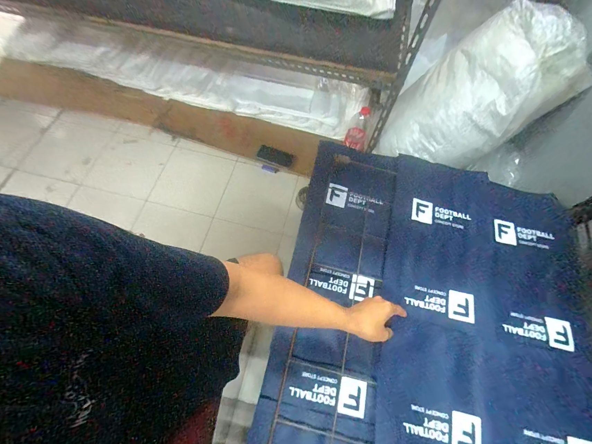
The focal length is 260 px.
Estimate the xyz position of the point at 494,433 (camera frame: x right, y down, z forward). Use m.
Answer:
(0.366, 0.391, 0.482)

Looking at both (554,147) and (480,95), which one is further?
(554,147)

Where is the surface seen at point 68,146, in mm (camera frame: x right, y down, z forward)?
(-1088, -361, 1249)

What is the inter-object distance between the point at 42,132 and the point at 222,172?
953 millimetres

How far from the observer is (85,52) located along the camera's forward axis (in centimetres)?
113.7

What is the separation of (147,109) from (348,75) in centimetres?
100.3

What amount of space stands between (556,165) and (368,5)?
89.3 cm

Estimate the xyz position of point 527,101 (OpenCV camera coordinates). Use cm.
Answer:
(70.9, -36.8, 80.2)

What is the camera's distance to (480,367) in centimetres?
52.6

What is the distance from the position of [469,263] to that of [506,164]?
0.725m

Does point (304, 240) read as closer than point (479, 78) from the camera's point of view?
Yes

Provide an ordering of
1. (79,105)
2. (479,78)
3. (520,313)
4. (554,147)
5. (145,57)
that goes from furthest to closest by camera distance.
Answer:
(79,105) > (145,57) > (554,147) > (479,78) > (520,313)

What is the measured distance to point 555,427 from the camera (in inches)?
19.33

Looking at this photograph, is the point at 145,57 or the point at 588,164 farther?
the point at 145,57

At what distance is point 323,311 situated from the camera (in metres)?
0.433

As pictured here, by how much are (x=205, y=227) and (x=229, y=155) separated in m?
0.369

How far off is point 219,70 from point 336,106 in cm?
58.4

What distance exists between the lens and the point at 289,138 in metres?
1.227

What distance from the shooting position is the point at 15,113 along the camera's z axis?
1.286 metres

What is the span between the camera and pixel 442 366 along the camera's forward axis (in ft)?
1.723

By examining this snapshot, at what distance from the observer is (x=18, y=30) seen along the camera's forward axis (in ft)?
3.744

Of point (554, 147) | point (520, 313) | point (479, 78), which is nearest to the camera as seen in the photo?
point (520, 313)

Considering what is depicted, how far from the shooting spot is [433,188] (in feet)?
2.217
